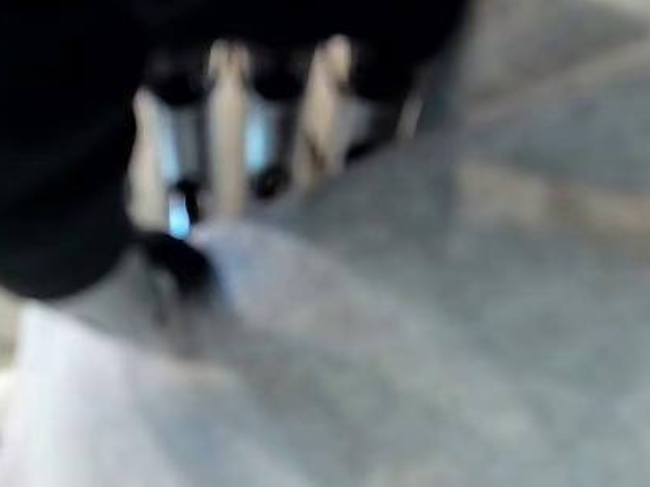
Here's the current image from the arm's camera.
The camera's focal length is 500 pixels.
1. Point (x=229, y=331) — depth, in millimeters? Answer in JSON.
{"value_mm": 96}
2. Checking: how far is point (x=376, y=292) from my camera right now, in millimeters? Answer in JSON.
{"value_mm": 95}
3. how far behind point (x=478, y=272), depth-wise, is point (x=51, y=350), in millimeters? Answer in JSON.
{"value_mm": 22}
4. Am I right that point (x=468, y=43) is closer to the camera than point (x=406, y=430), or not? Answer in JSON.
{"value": false}
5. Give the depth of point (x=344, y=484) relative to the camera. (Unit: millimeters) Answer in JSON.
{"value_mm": 82}
